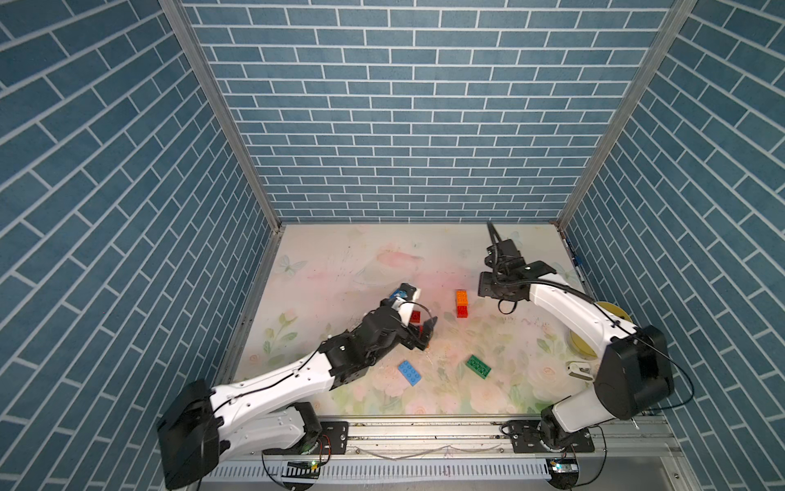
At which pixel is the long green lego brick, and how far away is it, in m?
(483, 370), 0.851 m
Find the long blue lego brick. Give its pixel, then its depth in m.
(405, 368), 0.853 m
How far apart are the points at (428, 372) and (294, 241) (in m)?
0.715
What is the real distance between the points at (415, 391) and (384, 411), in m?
0.095
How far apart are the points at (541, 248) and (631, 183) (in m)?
0.368
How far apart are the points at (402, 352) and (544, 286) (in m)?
0.481
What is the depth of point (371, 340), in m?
0.557
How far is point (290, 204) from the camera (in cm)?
120.7
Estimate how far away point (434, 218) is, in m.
1.258
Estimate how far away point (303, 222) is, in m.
1.274
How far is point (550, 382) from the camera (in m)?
0.848
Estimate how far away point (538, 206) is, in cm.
121.4
